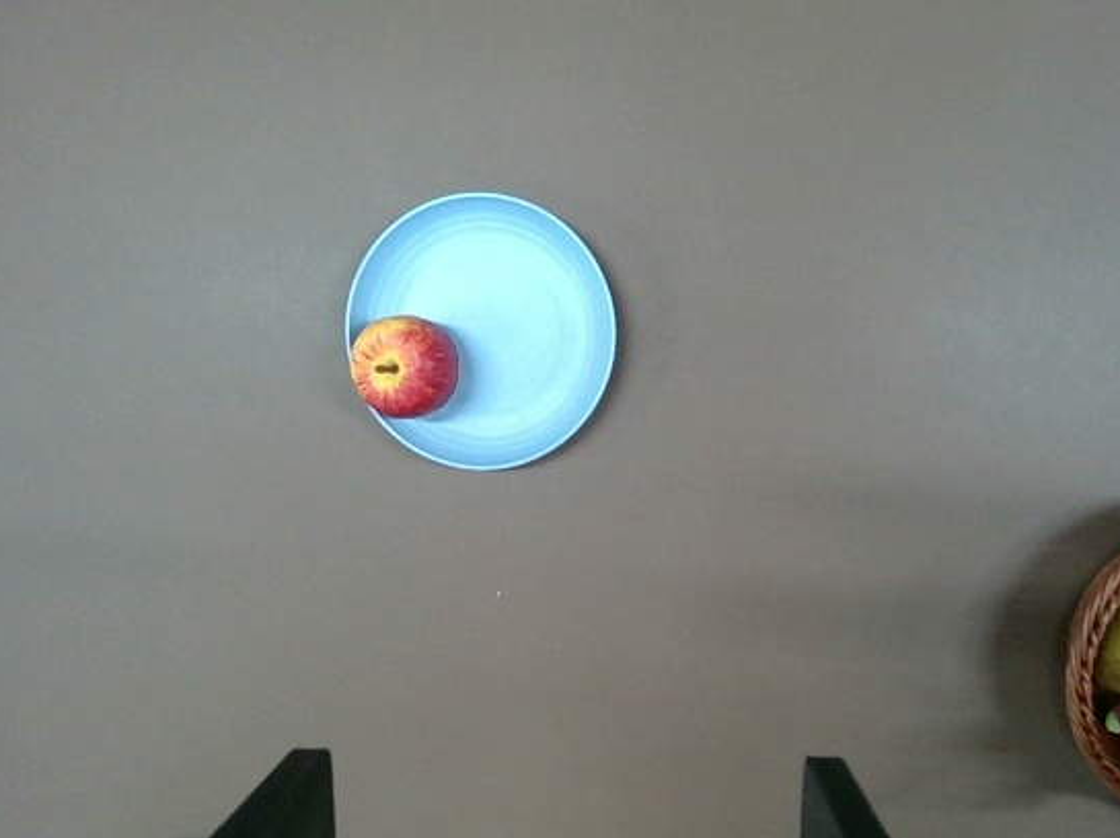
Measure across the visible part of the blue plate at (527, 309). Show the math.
Actual size ≈ 20.1 cm
Opposite edges: (419, 207), (543, 455)
Size in pixels = √((543 - 419)² + (455 - 207)²) = 277 px
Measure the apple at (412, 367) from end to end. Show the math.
Actual size ≈ 7.4 cm
Opposite edges: (352, 367), (459, 367)
Size in pixels = 459 - 352 = 107 px
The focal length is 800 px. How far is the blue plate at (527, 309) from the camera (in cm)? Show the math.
Distance from the camera = focal length · actual size / size in pixels = 800 · 20.1 / 277 = 58.1 cm
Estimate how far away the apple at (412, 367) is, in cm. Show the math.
Distance from the camera = focal length · actual size / size in pixels = 800 · 7.4 / 107 = 55.3 cm
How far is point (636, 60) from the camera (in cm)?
56.7
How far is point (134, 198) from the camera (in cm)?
59.5
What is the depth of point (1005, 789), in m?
0.640
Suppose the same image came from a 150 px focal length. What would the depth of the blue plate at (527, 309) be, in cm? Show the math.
Distance from the camera = focal length · actual size / size in pixels = 150 · 20.1 / 277 = 10.9 cm
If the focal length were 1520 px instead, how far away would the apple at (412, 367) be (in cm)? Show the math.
Distance from the camera = focal length · actual size / size in pixels = 1520 · 7.4 / 107 = 105.1 cm
